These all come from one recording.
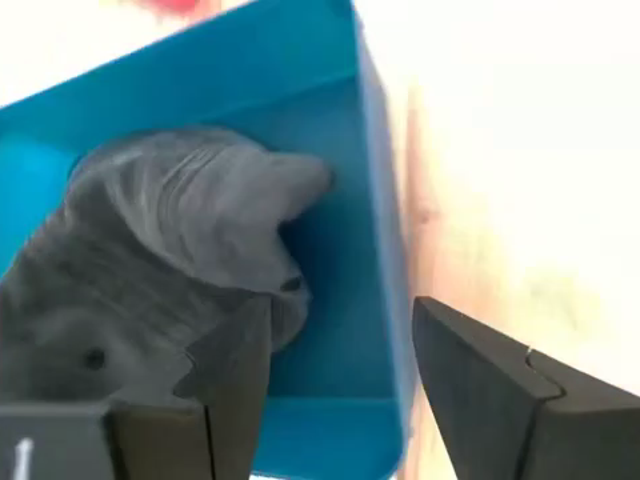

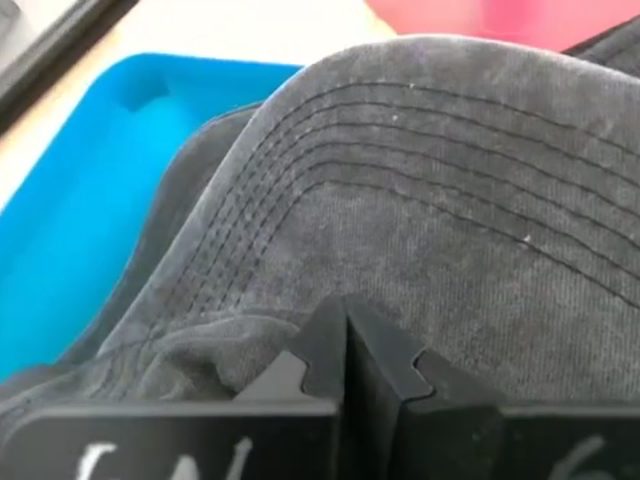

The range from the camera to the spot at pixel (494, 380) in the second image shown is 92 mm.
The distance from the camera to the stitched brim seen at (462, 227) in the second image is 94 mm.
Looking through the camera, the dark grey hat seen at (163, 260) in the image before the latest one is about 180 mm away.
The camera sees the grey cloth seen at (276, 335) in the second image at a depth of 102 mm.
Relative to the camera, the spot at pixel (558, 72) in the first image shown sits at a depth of 197 mm.
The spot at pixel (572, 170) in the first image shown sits 195 mm from the camera.
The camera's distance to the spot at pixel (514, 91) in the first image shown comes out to 203 mm.
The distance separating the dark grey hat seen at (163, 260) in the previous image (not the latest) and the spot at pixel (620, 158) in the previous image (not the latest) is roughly 200 mm.
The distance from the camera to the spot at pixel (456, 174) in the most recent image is 95 mm.
